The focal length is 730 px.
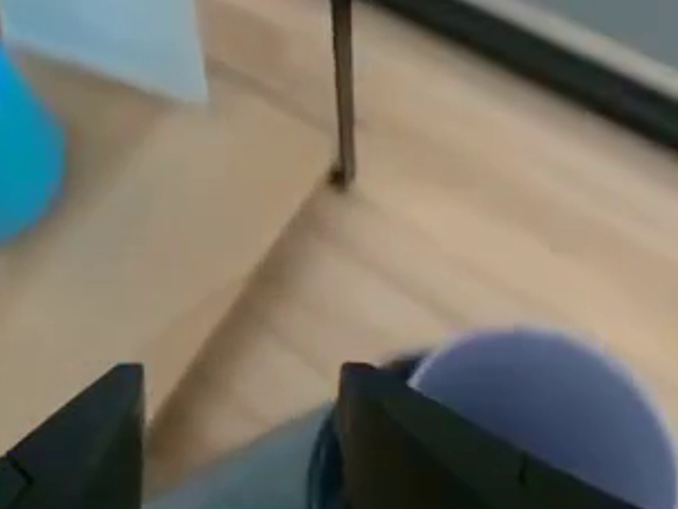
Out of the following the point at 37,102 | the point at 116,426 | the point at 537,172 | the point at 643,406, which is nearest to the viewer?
the point at 116,426

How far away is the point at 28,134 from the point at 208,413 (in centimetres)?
16.0

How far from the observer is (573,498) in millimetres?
72

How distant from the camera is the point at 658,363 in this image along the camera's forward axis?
1.203ft

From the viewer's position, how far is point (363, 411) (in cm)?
9.7

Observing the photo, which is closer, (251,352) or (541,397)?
(541,397)

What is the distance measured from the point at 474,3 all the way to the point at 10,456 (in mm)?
395

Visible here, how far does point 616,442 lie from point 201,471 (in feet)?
0.613

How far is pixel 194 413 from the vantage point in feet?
1.176

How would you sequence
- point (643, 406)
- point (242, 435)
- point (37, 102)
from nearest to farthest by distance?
point (643, 406), point (37, 102), point (242, 435)

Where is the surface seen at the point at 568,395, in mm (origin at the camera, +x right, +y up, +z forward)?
(67, -43, 239)

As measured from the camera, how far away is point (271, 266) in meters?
0.385

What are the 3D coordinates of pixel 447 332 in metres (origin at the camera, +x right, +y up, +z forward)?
(0.050, -0.038, 0.371)

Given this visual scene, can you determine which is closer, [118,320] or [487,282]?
[118,320]

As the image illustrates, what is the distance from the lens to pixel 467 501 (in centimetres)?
7.3

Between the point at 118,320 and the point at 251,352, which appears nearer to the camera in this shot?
the point at 118,320

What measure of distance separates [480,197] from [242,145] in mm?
125

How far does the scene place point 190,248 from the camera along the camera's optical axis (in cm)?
34.2

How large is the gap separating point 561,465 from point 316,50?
0.274 metres

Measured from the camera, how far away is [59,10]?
32.9 centimetres

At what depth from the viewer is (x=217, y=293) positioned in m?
0.334

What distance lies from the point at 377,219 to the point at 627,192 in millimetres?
120

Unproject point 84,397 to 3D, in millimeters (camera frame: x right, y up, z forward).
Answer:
(-32, -18, 88)
